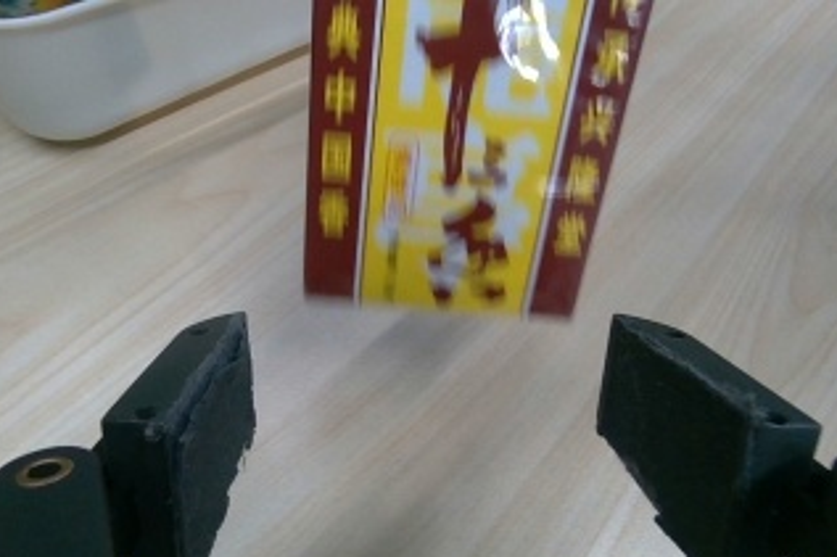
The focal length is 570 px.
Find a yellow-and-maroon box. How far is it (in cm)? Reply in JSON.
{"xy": [473, 88], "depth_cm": 10.9}
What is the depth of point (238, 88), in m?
0.229
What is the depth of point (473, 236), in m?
0.116
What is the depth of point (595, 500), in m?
0.149
